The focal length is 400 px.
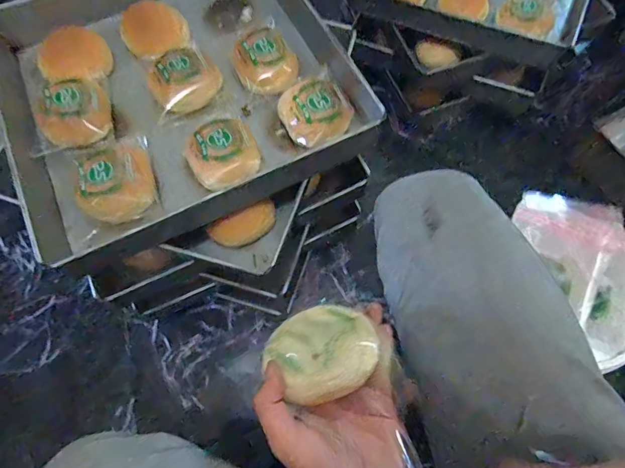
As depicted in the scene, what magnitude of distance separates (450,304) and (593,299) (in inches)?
12.65

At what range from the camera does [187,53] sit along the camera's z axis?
21.26 inches

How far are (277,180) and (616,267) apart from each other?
1.719 ft

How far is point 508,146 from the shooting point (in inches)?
34.43

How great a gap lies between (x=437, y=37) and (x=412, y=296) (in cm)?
60.0

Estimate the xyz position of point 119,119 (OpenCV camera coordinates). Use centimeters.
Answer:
(-26.5, -15.7, 54.9)

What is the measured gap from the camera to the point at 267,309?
720 mm

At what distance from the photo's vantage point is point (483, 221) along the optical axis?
41.6cm

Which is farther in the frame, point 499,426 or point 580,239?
point 580,239

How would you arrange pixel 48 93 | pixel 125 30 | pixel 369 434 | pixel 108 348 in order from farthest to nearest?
pixel 108 348, pixel 125 30, pixel 48 93, pixel 369 434

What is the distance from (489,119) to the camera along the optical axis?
86.4 centimetres

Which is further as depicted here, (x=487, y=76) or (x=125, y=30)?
(x=487, y=76)

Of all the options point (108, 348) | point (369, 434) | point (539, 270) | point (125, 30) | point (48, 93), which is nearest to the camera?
point (369, 434)

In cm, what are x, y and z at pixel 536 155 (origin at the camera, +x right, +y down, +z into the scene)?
(47.7, -16.6, 85.0)

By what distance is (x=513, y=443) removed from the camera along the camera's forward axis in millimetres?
362

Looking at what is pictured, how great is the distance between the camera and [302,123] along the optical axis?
1.642 feet

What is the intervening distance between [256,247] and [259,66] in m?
0.243

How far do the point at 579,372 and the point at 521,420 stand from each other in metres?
0.069

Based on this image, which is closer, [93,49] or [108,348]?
[93,49]

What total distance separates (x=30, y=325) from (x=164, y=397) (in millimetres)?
289

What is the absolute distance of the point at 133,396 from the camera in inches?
28.95

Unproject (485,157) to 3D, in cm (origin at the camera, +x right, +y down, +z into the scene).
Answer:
(39.0, -17.3, 90.3)

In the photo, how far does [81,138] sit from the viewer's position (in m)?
0.504
